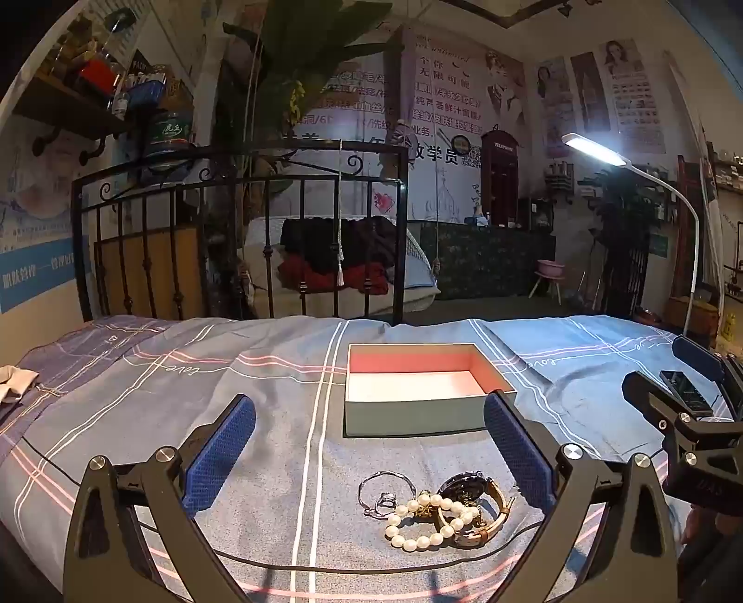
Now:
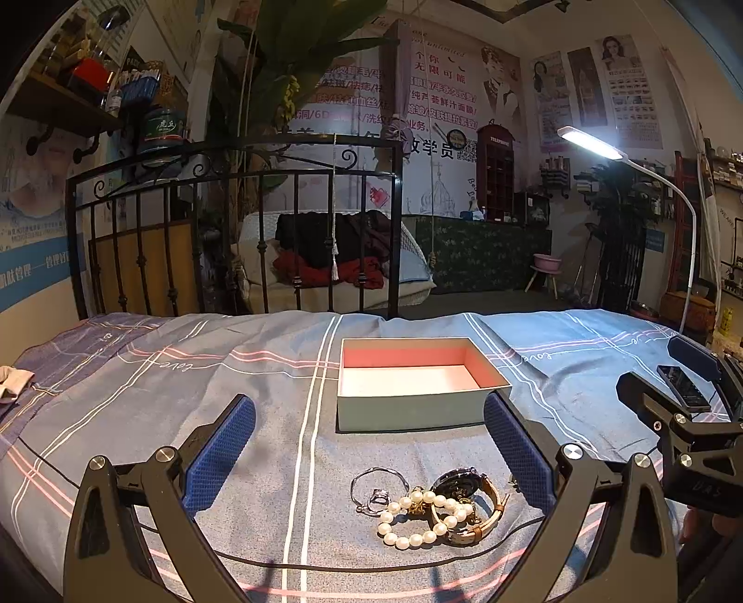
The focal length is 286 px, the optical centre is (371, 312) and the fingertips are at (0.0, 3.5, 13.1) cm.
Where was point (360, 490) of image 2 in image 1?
[367, 494]
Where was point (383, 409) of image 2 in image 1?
[390, 414]
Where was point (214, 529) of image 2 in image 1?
[222, 531]
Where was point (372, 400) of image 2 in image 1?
[379, 405]
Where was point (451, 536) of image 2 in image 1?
[457, 538]
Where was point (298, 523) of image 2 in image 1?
[307, 526]
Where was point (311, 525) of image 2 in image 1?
[320, 528]
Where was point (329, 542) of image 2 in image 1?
[337, 544]
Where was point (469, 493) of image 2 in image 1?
[475, 497]
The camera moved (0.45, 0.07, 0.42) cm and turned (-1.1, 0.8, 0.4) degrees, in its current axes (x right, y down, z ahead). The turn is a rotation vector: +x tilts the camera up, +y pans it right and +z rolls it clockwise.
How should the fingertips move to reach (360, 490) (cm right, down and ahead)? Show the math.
Match in image 1: (367, 494)
Lens distortion: too large to triangulate
Depth ≈ 20.7 cm
Right of the camera ≈ -0.9 cm
Down from the camera ≈ 15.0 cm
Offset = (right, down, depth) - fingertips = (-0.9, 15.0, 20.7) - (0.0, 3.5, 13.1) = (-0.9, 11.5, 7.6) cm
Between the fingers? no
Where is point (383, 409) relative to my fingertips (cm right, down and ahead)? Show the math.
Match in image 1: (390, 414)
Lens distortion: small
Corrected for the turn = (390, 414) rotated by (1.1, -0.8, -0.4) degrees = (387, 408)
Disparity in x = 387 - 383 = 4 px, too small to triangulate
Depth ≈ 28.4 cm
Right of the camera ≈ 1.3 cm
Down from the camera ≈ 10.0 cm
Offset = (right, down, depth) - fingertips = (1.3, 10.0, 28.4) - (0.0, 3.5, 13.1) = (1.3, 6.5, 15.3) cm
Between the fingers? no
